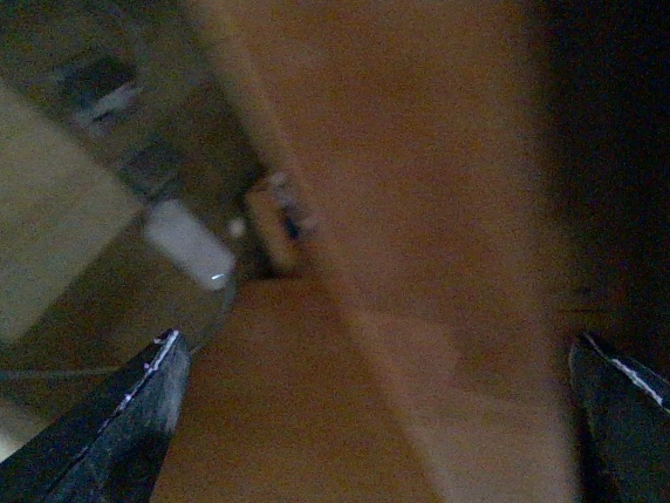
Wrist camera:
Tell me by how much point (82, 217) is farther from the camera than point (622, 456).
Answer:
0.634 metres
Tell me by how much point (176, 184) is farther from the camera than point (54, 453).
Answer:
0.809 metres
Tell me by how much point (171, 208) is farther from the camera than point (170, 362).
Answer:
0.773 metres
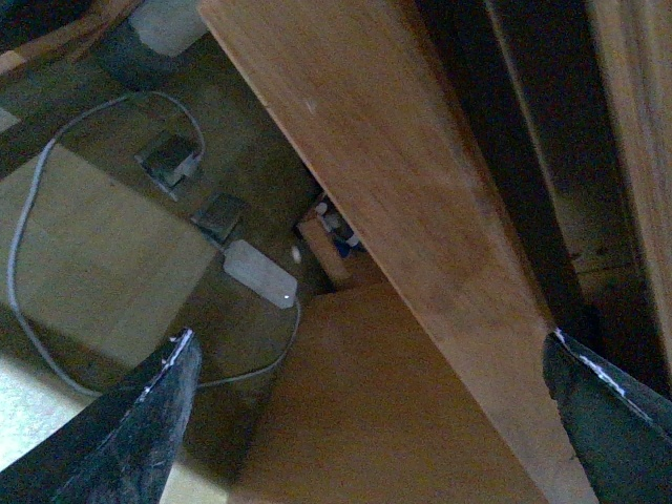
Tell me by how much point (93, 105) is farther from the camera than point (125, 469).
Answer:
0.660 metres
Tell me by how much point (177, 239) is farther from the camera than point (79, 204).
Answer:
0.137 metres
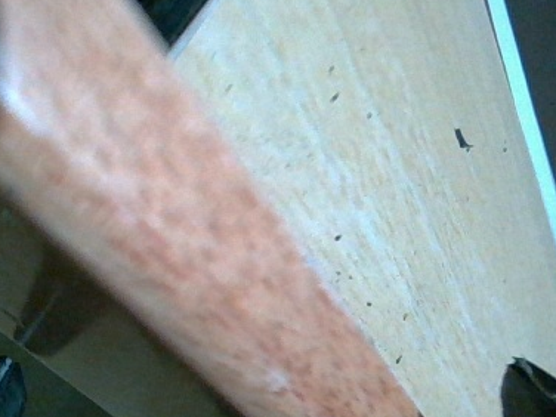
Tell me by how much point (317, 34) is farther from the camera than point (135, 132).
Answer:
0.050 metres
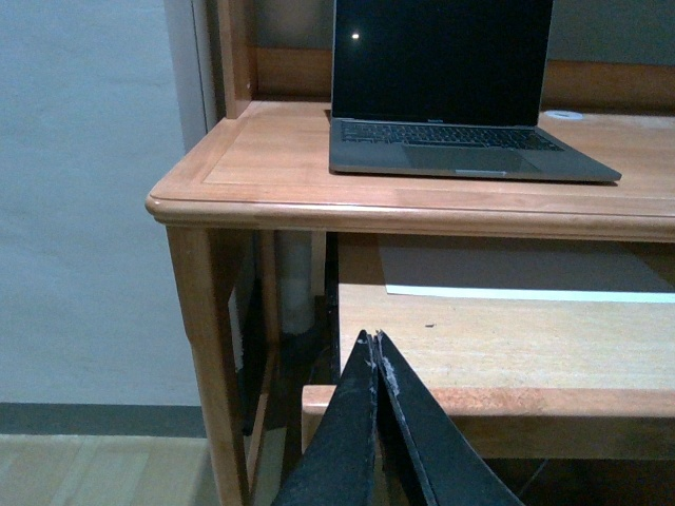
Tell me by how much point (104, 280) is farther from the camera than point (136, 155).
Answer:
0.108 metres
